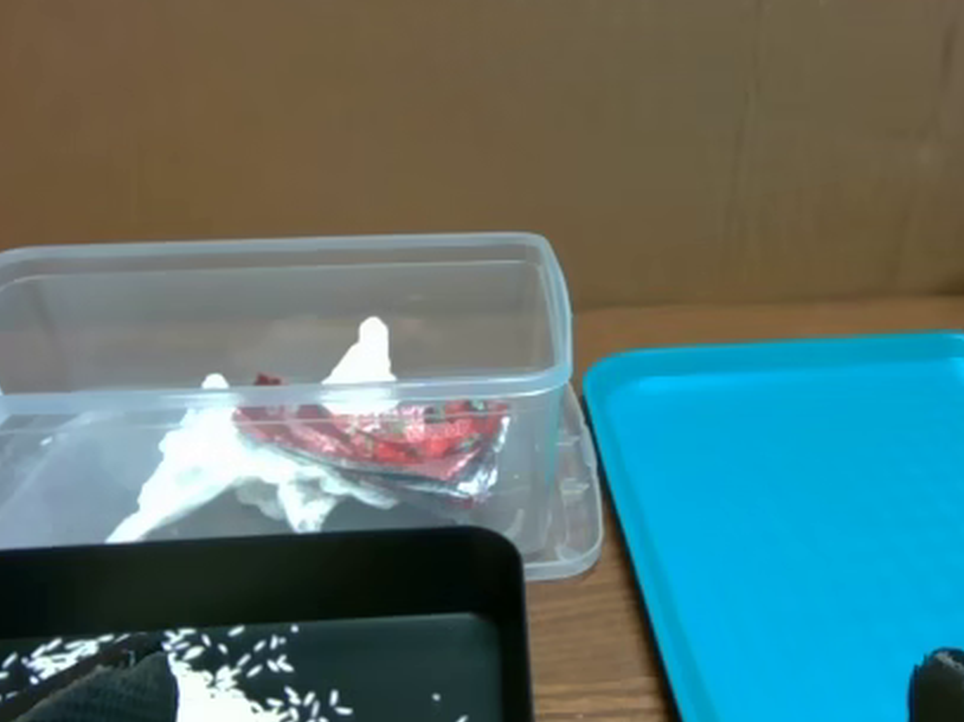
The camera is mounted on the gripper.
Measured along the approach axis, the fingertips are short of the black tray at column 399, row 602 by 18.5cm.
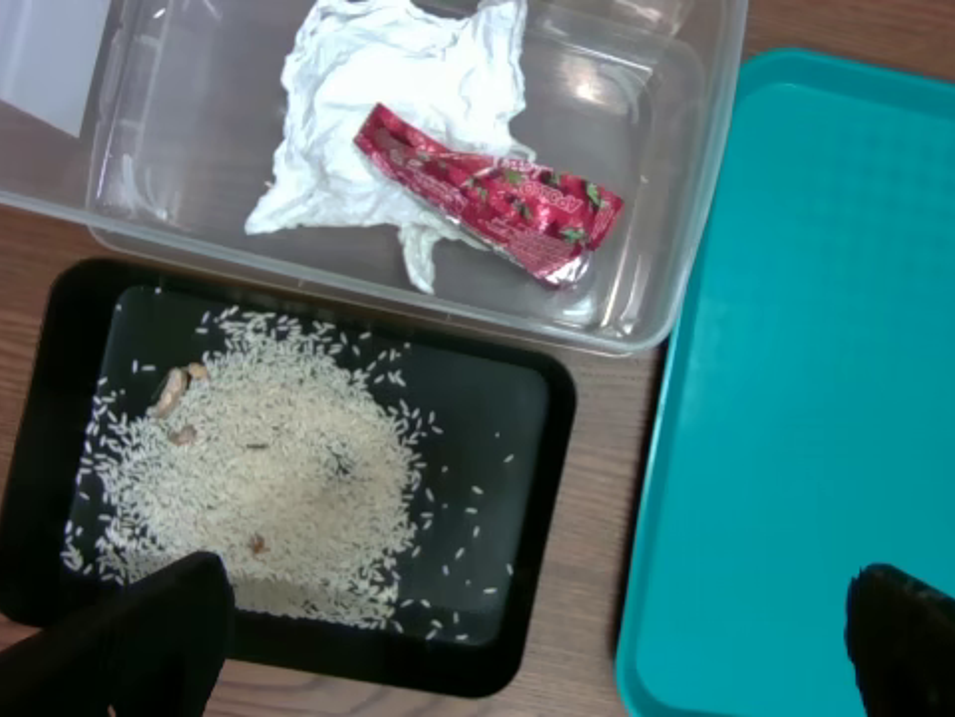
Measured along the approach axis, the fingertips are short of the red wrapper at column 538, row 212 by 26.7cm.
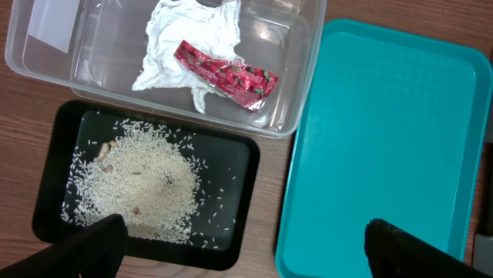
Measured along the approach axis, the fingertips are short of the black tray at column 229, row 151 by 25.9cm.
